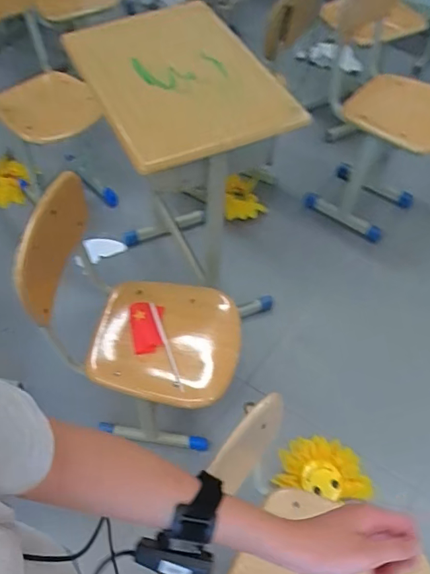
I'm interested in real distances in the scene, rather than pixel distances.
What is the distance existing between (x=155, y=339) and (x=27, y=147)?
126.2cm

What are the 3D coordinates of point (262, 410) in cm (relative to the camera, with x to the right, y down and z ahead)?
(7.2, 19.0, 69.7)

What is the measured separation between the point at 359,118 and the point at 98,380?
1368mm

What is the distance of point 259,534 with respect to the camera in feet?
1.151

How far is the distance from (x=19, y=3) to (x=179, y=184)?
1.017 metres

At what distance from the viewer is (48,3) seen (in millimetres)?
2130

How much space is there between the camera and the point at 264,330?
1.847 metres

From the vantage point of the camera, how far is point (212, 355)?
1139 mm

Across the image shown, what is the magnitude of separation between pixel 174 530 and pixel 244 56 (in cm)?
126.6

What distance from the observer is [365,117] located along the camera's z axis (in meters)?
1.878

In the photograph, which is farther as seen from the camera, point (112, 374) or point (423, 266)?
point (423, 266)

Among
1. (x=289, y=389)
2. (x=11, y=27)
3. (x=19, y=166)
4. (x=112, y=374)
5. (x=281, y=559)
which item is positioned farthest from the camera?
(x=11, y=27)

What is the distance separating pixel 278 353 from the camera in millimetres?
1766

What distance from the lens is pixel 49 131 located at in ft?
6.193

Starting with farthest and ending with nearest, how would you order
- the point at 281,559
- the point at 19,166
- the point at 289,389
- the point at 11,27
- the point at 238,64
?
the point at 11,27 > the point at 19,166 > the point at 289,389 > the point at 238,64 > the point at 281,559

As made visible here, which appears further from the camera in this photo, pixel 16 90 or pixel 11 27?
pixel 11 27

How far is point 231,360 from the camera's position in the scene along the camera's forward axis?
1.149 meters

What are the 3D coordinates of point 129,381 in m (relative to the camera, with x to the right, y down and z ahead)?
(-0.206, 0.231, 1.087)

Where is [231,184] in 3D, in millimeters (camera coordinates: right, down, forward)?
(65, -451, 2337)

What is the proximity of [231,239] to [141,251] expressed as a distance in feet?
1.241

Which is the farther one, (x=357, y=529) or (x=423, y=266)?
(x=423, y=266)

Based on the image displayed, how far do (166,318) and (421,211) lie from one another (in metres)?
1.448

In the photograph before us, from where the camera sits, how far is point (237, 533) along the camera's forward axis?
35.1 cm
